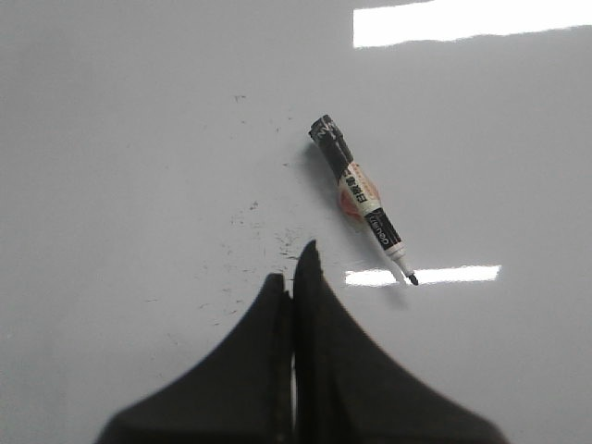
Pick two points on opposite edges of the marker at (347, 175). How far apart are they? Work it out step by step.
True span ≈ 11.2 cm
Edge pixels: (319, 119), (388, 256)
Apparent span = √((388 - 319)² + (256 - 119)²) = 153 px
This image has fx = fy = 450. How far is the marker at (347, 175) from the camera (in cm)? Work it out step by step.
Distance = focal length × true span / apparent span = 450 × 11.2 / 153 = 32.9 cm
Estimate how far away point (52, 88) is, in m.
0.377
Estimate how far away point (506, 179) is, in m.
0.348
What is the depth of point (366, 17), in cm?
38.1
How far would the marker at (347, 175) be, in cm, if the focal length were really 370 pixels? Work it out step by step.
Distance = focal length × true span / apparent span = 370 × 11.2 / 153 = 27.1 cm
